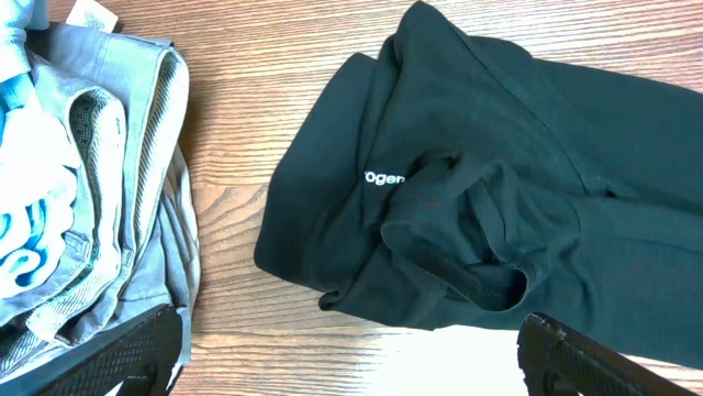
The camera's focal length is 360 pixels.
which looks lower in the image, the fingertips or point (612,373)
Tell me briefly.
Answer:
In the image, point (612,373) appears lower than the fingertips.
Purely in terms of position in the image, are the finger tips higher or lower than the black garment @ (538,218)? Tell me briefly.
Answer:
In the image, the finger tips appear lower than the black garment @ (538,218).
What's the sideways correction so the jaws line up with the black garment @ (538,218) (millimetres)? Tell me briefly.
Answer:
Best guess: 137 millimeters to the right.
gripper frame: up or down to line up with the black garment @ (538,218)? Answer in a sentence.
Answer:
The gripper should go down.
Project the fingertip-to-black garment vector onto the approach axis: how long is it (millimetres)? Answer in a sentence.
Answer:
That'd be 157 millimeters.
